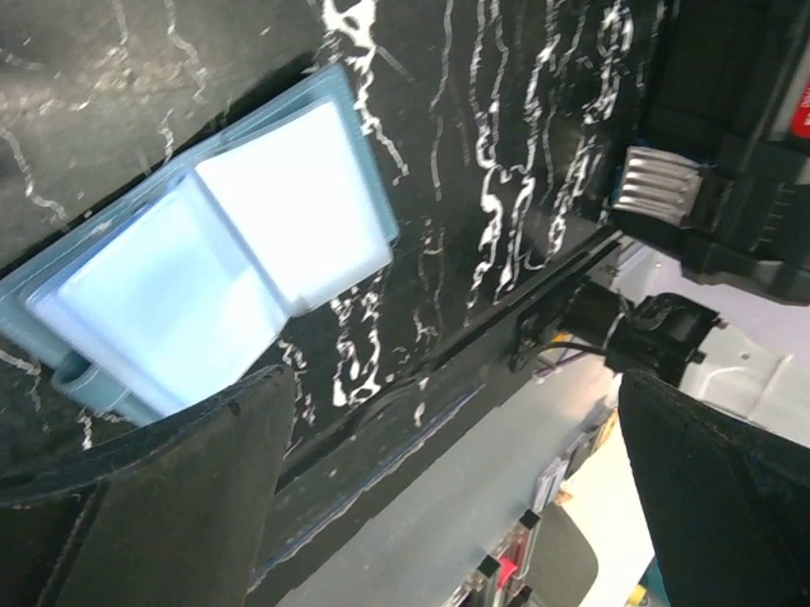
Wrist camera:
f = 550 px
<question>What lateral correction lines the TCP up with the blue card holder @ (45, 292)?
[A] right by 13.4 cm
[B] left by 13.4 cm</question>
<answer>B</answer>
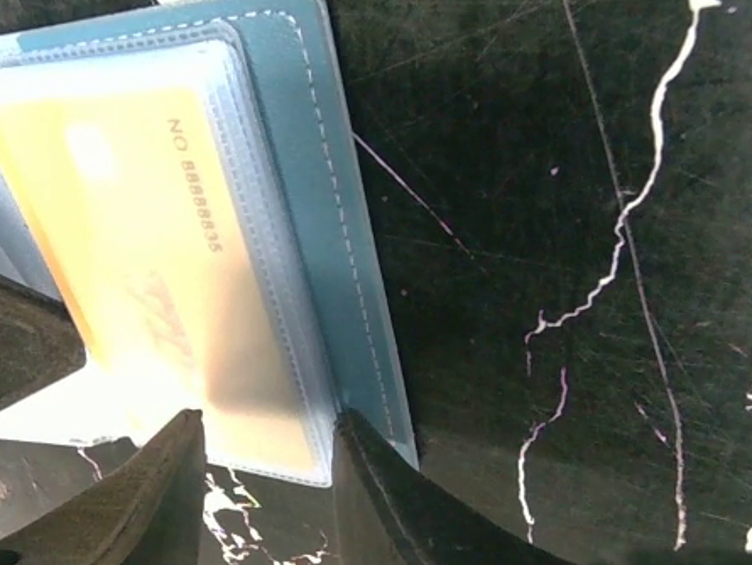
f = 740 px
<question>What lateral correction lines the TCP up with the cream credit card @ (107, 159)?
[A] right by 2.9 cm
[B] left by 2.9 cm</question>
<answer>B</answer>
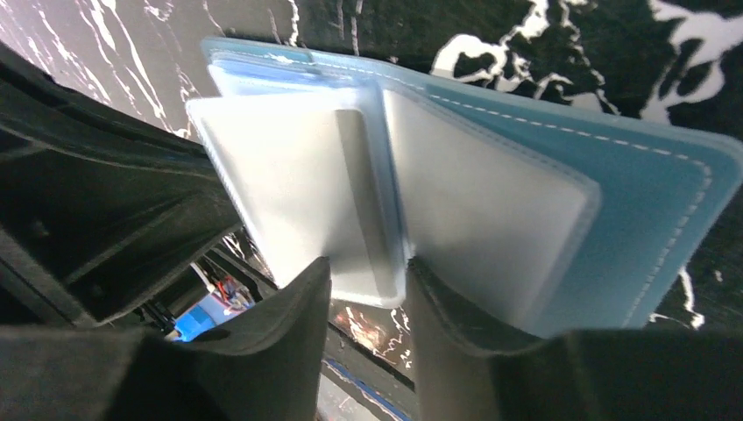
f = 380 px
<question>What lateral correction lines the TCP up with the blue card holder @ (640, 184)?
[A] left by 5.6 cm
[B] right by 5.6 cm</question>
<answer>B</answer>
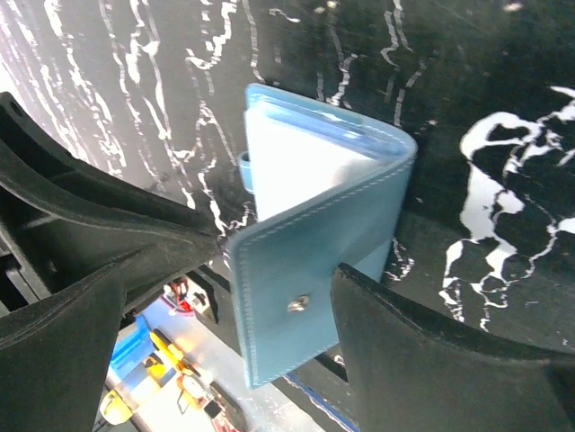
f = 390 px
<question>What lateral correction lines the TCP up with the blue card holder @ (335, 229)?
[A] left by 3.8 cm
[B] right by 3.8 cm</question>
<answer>B</answer>
